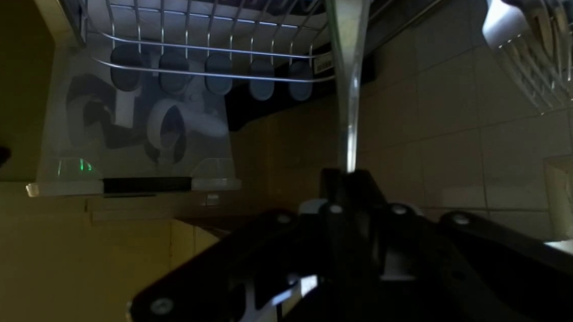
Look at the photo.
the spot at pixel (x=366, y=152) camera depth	73.2cm
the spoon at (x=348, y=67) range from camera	15.0cm
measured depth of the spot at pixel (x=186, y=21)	47.7cm
